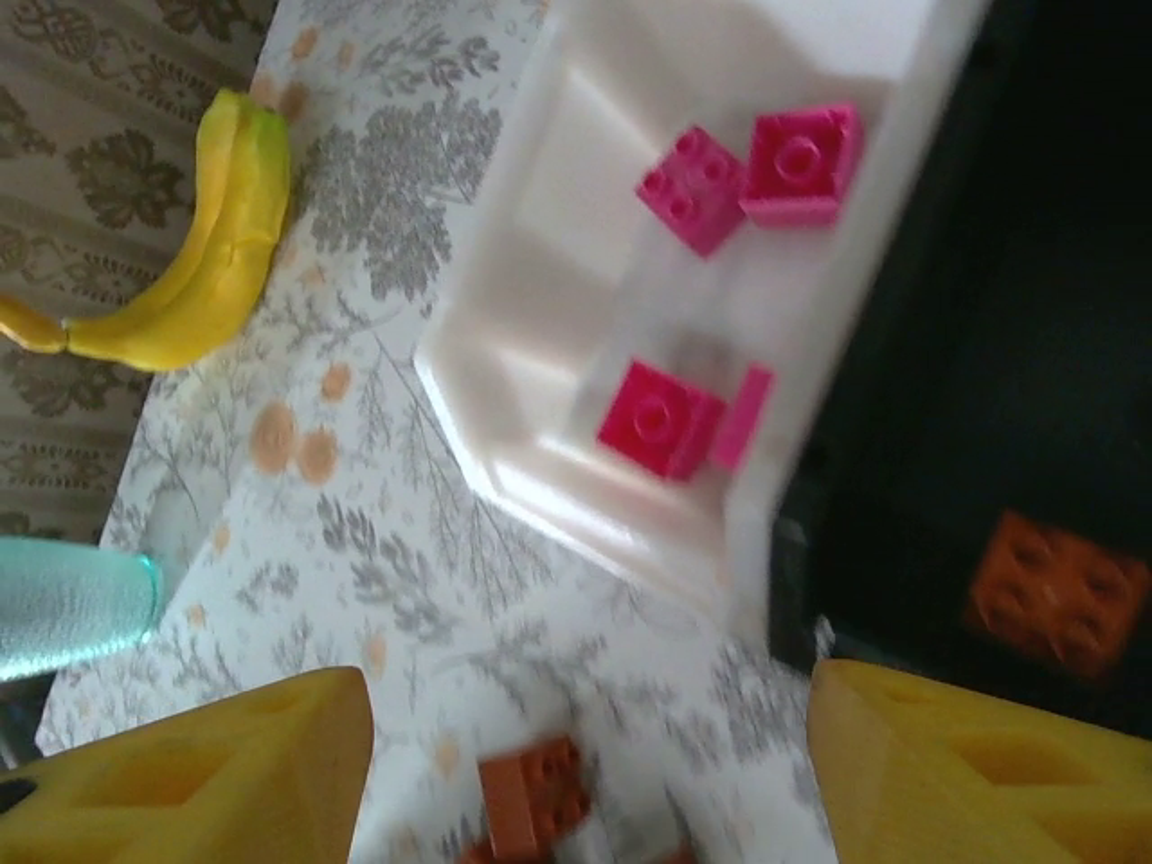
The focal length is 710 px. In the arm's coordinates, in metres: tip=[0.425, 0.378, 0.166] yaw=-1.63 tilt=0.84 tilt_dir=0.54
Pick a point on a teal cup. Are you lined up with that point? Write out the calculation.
Teal cup: at (63, 603)
Spot straight below the gripper: (798, 646)
Gap right in the image ≈ -0.382 m
Gap up in the image ≈ 0.011 m
Image right, in the arm's axes = (cos(yaw), sin(yaw)) = (cos(-1.63), sin(-1.63)) = (-0.059, -0.998)
Image up, in the arm's axes = (-sin(yaw), cos(yaw)) = (0.998, -0.059)
Move = gap right × image right + gap up × image up = -0.382 × (-0.059, -0.998) + 0.011 × (0.998, -0.059) = (0.034, 0.381) m
Goal = tip + move = (0.425, 0.378) + (0.034, 0.381) = (0.459, 0.759) m
Length of the move = √(0.034² + 0.381²) = 0.383 m
Lined up (within 0.02 m)? 0.383 ≥ 0.02, so no
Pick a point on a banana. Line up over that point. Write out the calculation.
Banana: at (198, 252)
Spot straight below the gripper: (798, 646)
Gap right in the image ≈ -0.317 m
Gap up in the image ≈ 0.202 m
Image right, in the arm's axes = (cos(yaw), sin(yaw)) = (cos(-1.63), sin(-1.63)) = (-0.059, -0.998)
Image up, in the arm's axes = (-sin(yaw), cos(yaw)) = (0.998, -0.059)
Move = gap right × image right + gap up × image up = -0.317 × (-0.059, -0.998) + 0.202 × (0.998, -0.059) = (0.220, 0.304) m
Goal = tip + move = (0.425, 0.378) + (0.220, 0.304) = (0.645, 0.682) m
Length of the move = √(0.220² + 0.304²) = 0.375 m
Lined up before moving (within 0.02 m)? 0.375 ≥ 0.02, so no
